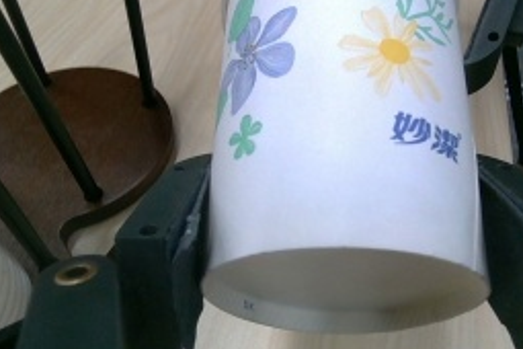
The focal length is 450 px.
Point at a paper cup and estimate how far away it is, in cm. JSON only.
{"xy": [345, 255], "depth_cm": 6.6}
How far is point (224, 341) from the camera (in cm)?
18.0
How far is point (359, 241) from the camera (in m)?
0.064
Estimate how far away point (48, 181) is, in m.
0.210
